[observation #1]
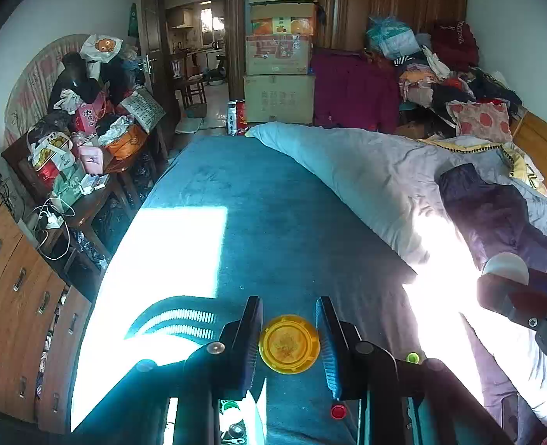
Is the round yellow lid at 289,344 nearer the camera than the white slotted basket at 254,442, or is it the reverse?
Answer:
The round yellow lid.
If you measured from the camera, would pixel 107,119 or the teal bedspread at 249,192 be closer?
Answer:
The teal bedspread at 249,192.
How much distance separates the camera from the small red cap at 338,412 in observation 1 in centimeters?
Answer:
34.4 centimetres.
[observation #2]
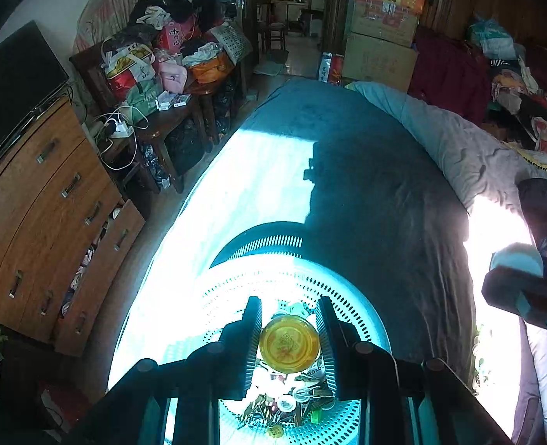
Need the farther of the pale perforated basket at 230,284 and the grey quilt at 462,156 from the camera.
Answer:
The grey quilt.
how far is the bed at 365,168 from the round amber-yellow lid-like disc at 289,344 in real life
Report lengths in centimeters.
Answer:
66.5 centimetres.
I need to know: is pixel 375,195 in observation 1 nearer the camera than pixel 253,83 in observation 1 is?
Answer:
Yep.
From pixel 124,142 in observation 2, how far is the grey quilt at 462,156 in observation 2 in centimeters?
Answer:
140.4 centimetres.
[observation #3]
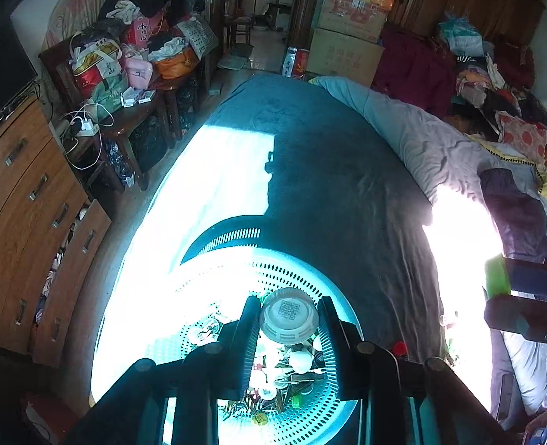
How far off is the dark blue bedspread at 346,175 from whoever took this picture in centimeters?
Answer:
68.7 centimetres.
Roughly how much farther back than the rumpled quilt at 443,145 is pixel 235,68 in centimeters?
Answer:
139.8 centimetres.
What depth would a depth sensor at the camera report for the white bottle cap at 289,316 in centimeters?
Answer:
11.1 centimetres.
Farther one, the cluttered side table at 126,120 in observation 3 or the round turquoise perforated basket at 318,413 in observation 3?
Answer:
The cluttered side table.
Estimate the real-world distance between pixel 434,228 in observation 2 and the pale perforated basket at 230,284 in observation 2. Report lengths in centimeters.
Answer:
55.1 centimetres.
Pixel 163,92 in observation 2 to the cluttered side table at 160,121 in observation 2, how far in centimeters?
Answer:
25.3 centimetres.
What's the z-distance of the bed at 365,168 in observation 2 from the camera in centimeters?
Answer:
66.7 centimetres.
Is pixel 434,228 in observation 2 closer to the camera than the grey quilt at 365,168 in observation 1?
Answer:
Yep.
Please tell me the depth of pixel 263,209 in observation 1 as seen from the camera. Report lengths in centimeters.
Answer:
76.8 centimetres.
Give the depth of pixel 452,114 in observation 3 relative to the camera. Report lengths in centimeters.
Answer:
122.9 centimetres.
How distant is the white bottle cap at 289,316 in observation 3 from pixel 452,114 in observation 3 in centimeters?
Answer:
189.4 centimetres.
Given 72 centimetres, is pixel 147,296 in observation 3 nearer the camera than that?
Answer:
Yep.
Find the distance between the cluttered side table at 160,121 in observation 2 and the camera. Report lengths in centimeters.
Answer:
103.1 centimetres.
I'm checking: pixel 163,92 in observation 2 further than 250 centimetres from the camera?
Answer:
Nope.
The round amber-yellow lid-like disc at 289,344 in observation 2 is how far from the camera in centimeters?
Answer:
10.0 centimetres.
